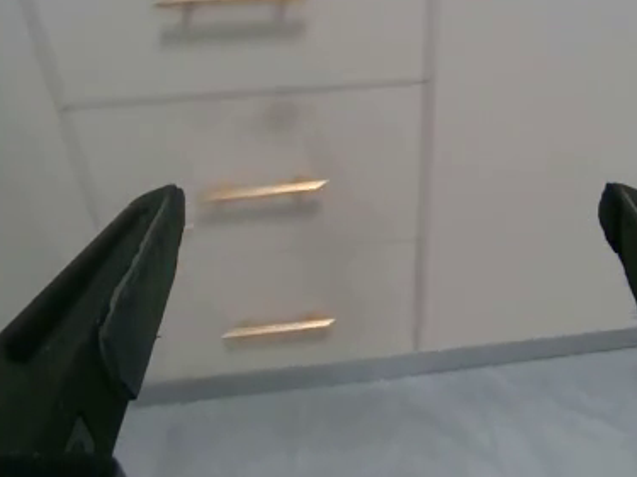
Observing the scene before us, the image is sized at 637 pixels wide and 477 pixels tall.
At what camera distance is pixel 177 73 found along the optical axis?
59.9 centimetres

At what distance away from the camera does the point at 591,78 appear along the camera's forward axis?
647 millimetres

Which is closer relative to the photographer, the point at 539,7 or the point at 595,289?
the point at 539,7

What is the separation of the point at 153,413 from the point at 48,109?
1.819ft

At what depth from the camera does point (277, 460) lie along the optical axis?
2.901 ft

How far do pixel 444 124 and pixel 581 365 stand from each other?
1.826 ft

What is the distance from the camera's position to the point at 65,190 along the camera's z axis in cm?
67.4

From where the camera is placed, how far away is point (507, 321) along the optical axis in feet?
2.94

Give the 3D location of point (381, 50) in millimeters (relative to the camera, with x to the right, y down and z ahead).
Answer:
(70, -208, 602)

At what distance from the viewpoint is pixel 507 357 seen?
967 millimetres

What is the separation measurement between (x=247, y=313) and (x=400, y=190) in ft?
0.95

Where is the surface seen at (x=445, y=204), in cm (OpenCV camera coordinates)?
(17.2, -4.5, 73.6)

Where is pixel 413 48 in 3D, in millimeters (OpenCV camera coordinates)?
(107, -212, 604)

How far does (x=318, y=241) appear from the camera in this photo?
754mm

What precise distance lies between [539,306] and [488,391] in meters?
0.17

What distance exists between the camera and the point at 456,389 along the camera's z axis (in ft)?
3.10

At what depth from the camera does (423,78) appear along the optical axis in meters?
0.63

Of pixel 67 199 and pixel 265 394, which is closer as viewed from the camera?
pixel 67 199

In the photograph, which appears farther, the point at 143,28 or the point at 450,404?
the point at 450,404

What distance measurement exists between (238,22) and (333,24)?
9.9 centimetres

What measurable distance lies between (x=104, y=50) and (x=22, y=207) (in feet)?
0.76
